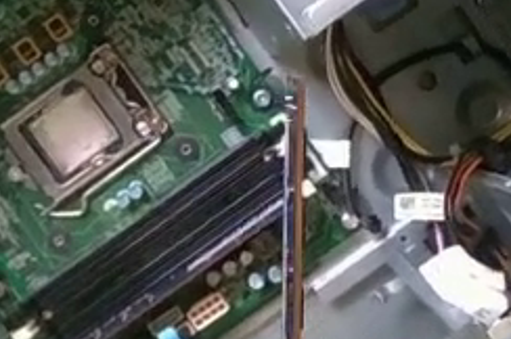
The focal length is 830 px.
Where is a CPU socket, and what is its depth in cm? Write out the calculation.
Location: (93, 124)
Edges: (29, 176), (141, 88)
Size in pixels = √((141 − 29)² + (176 − 88)²) = 142 px
Actual size ≈ 6.7 cm
Distance = focal length × actual size ÷ size in pixels = 830 × 6.7 ÷ 142 = 39.2 cm
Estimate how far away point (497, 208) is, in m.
0.36
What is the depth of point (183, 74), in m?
0.40
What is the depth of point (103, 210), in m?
0.40
